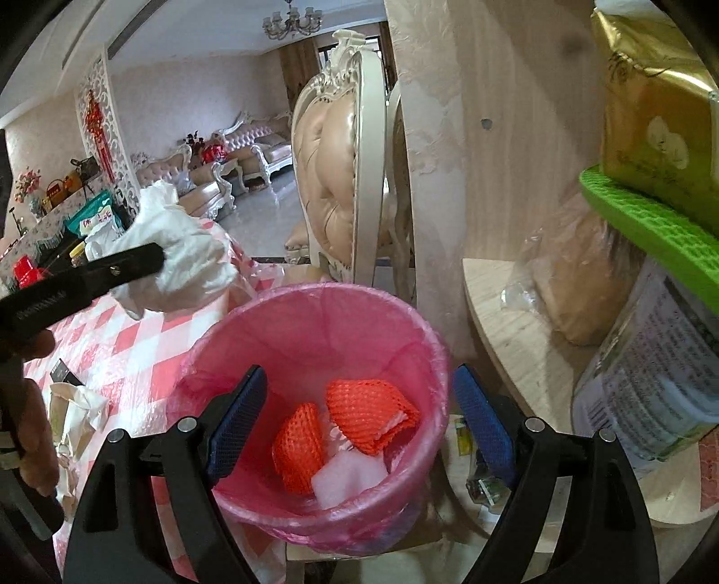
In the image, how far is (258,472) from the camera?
0.25m

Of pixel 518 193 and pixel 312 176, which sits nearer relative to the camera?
pixel 518 193

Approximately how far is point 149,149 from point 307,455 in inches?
157.53

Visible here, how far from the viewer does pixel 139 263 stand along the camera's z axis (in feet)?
0.39

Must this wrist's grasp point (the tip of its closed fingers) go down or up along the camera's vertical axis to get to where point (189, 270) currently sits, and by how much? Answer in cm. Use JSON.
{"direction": "up", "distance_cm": 5.2}

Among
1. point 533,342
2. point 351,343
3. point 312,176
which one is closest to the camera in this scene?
point 533,342

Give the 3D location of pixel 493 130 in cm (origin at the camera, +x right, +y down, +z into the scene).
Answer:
(10.6, -13.4, 17.8)

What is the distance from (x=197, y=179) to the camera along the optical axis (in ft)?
8.68

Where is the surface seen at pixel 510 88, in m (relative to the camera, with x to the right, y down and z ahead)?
(0.116, -0.162, 0.147)

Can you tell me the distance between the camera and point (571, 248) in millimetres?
144

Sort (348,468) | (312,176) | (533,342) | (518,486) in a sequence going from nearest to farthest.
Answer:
(518,486), (533,342), (348,468), (312,176)

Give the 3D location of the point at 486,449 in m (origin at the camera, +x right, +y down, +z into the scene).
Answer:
(0.040, 0.050, 0.073)

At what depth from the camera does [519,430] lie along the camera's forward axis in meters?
0.07

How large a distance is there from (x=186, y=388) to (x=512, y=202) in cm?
33.8

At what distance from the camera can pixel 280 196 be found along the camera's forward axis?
10.789 ft

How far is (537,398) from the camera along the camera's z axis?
14.3 cm

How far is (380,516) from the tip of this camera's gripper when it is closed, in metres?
0.12

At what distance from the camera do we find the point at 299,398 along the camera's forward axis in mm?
346

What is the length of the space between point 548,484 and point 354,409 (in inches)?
11.01

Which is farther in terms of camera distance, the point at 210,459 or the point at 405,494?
the point at 405,494

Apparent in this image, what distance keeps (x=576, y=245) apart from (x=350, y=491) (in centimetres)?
27.4

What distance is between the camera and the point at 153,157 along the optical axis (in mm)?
2486

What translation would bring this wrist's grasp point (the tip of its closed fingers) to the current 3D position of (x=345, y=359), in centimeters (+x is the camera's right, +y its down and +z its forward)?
(-2.2, 4.3, 21.3)

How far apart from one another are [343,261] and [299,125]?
1.243 ft

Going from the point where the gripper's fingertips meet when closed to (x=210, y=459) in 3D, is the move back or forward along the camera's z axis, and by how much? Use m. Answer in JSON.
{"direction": "back", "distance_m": 0.069}

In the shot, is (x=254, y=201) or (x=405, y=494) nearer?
(x=405, y=494)

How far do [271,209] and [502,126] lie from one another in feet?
10.32
